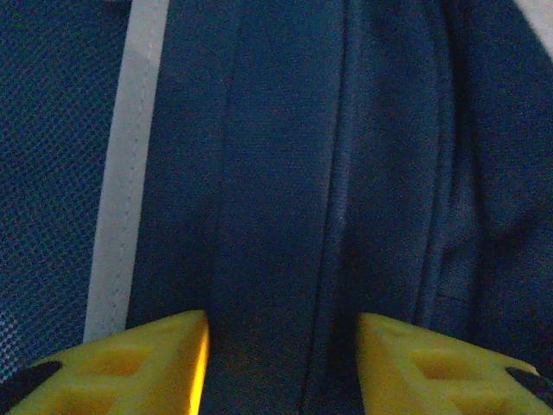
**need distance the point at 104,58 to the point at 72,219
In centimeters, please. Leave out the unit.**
4.7

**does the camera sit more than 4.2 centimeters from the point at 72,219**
Yes.

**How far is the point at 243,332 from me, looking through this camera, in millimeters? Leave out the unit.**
87

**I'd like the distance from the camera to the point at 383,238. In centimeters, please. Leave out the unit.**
9.4

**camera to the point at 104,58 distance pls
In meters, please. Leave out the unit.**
0.096

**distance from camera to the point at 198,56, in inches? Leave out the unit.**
3.7

